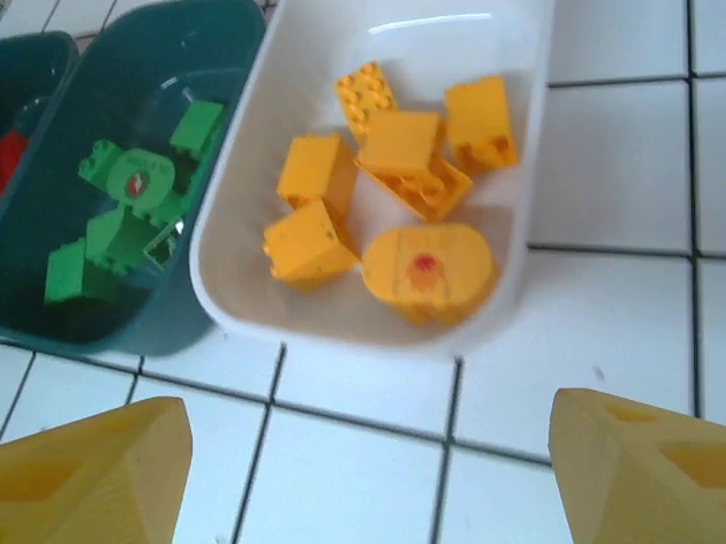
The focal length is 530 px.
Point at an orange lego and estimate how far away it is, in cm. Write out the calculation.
Position in the image: (480, 120)
Edge pixels: (471, 83), (487, 170)
Apparent span = √((487 - 471)² + (170 - 83)²) = 88 px
Actual span ≈ 4.7 cm
Depth = focal length × actual span / apparent span = 530 × 4.7 / 88 = 28.3 cm
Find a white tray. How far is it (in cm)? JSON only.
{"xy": [446, 4], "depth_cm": 33.5}
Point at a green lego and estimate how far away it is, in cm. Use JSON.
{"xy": [76, 278], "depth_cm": 33.8}
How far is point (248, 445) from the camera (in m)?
0.284
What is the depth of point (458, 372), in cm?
25.8
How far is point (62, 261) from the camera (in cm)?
34.9
